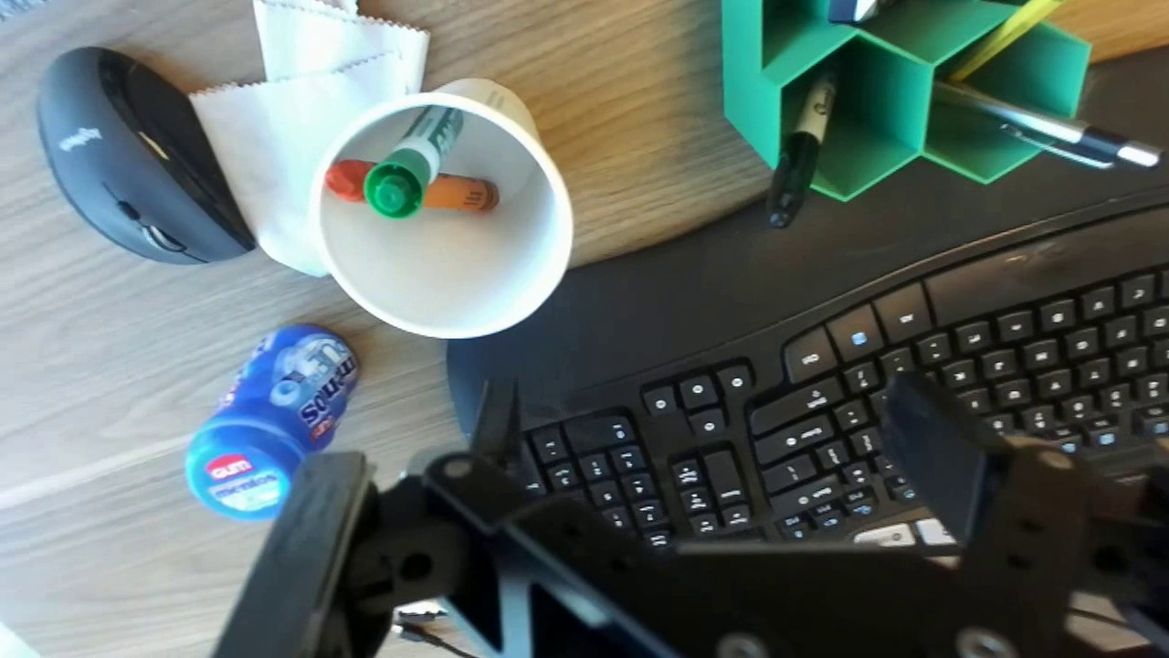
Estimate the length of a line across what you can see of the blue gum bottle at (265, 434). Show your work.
Actual size: about 10.4 cm
Opposite edges: (213, 509), (335, 335)
Apparent size = sqrt((335 - 213)^2 + (509 - 335)^2) = 213 px
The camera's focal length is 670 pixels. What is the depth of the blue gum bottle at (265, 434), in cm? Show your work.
Distance = focal length * actual size / apparent size = 670 * 10.4 / 213 = 32.7 cm
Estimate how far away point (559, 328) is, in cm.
35.3
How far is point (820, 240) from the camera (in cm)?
33.1
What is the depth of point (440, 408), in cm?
40.6
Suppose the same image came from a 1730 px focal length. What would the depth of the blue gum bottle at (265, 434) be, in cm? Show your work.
Distance = focal length * actual size / apparent size = 1730 * 10.4 / 213 = 84.5 cm
